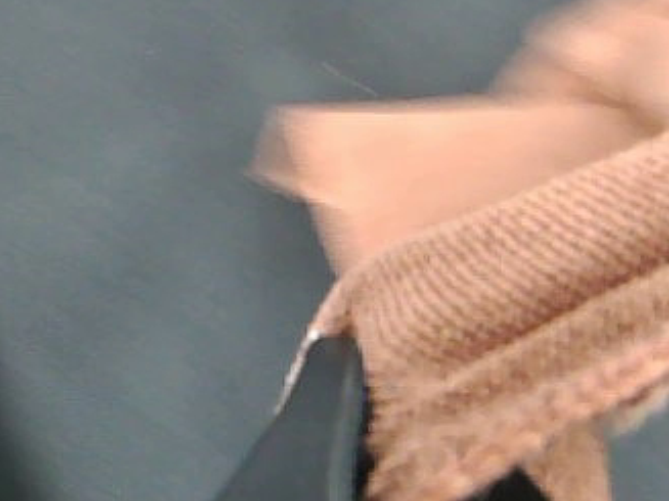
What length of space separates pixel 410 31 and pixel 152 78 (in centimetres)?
13.3

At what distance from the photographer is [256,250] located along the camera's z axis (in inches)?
19.01

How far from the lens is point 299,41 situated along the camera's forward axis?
0.507 metres

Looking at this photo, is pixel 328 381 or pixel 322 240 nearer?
pixel 328 381

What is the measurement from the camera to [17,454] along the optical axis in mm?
472

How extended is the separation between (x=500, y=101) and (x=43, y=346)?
9.64 inches

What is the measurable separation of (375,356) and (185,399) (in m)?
0.370

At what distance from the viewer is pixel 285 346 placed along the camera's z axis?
0.470 meters

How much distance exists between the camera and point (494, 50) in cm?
49.4

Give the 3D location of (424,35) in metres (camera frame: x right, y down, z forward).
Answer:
(0.045, -0.108, 0.500)

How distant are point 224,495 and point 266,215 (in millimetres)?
403

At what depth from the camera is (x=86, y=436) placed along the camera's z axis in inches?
18.55

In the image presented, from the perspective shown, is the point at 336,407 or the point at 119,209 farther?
the point at 119,209

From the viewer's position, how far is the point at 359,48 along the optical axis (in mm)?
503

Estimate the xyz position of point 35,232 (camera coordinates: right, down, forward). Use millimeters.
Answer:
(-145, -10, 498)

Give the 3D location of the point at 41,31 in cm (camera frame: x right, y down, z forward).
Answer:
(-15.3, -11.4, 52.6)

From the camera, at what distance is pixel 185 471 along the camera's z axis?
0.462 meters

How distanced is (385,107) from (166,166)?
11.2 cm

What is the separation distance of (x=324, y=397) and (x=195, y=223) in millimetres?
395

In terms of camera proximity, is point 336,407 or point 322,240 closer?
point 336,407

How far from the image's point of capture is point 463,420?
3.79 inches
